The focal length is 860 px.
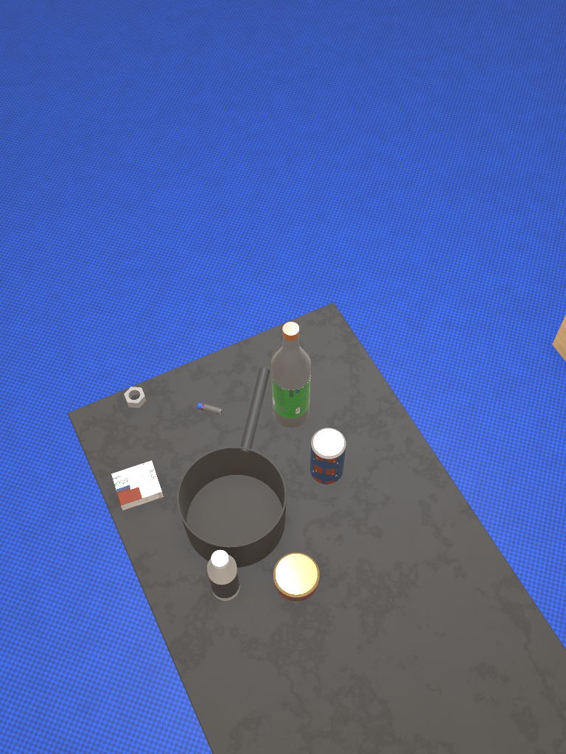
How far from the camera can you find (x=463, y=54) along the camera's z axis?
350.1 centimetres

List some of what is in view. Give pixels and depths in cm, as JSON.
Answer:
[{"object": "pot", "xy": [235, 496], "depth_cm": 168.5}]

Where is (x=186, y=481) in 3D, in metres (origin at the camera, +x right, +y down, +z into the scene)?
(-0.180, 0.196, 1.609)

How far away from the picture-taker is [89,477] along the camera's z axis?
251.0cm

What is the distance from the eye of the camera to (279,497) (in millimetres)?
1667

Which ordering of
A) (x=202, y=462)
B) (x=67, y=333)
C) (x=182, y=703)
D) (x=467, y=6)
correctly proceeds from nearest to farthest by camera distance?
(x=202, y=462), (x=182, y=703), (x=67, y=333), (x=467, y=6)

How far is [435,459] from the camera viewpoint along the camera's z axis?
1.727 m

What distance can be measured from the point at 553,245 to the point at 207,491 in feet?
5.907

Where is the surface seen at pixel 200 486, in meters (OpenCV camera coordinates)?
(-0.163, 0.215, 1.683)

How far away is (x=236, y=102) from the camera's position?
3.359m

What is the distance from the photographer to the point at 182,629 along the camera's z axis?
1.552 m

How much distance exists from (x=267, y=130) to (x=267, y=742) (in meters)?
2.401

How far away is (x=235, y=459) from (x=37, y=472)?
1.076m

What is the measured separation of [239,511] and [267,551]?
106mm

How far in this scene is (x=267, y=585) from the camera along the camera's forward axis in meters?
1.594

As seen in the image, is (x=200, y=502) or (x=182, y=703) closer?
(x=200, y=502)

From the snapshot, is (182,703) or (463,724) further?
(182,703)

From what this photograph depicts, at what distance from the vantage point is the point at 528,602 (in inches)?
61.89
